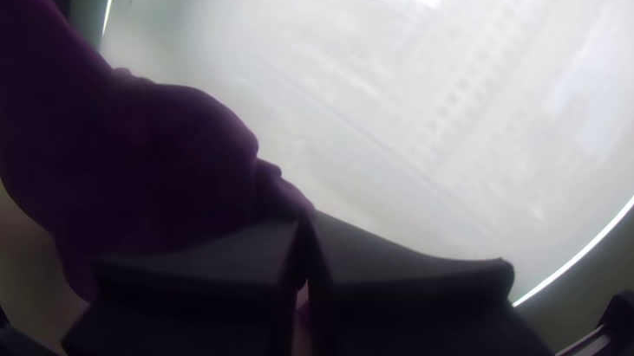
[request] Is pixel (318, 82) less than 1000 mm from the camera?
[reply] Yes
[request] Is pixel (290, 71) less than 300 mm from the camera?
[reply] No
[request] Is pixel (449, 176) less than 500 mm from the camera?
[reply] No
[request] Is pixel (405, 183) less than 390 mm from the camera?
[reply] No
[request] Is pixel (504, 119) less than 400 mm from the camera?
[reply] No
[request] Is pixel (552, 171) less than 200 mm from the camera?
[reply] No
